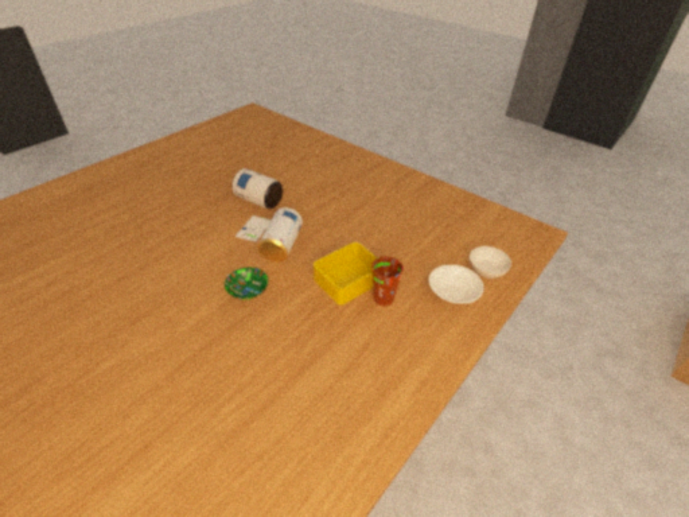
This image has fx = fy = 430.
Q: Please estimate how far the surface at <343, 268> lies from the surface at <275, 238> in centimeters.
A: ~15.9 cm.
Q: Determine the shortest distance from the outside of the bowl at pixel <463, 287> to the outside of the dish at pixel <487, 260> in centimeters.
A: ~1.7 cm.
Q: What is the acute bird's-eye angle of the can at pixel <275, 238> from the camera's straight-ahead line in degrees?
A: ~11°.
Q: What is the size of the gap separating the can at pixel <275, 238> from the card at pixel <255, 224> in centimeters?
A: ~3.0 cm.
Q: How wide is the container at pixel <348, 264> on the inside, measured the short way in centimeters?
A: ~9.0 cm.
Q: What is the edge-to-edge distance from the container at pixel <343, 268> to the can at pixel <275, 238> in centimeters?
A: ~7.0 cm.
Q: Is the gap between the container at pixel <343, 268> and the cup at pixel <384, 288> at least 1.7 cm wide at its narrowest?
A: No.
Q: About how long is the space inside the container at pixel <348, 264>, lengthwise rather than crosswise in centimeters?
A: ~11.3 cm.
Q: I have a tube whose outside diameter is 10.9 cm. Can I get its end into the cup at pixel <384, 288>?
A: No.
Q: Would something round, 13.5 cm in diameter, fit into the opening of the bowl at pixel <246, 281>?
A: No.
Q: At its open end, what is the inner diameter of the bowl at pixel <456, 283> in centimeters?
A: ~10.1 cm.
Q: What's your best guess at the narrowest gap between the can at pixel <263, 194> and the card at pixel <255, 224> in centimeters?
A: ~2.6 cm.
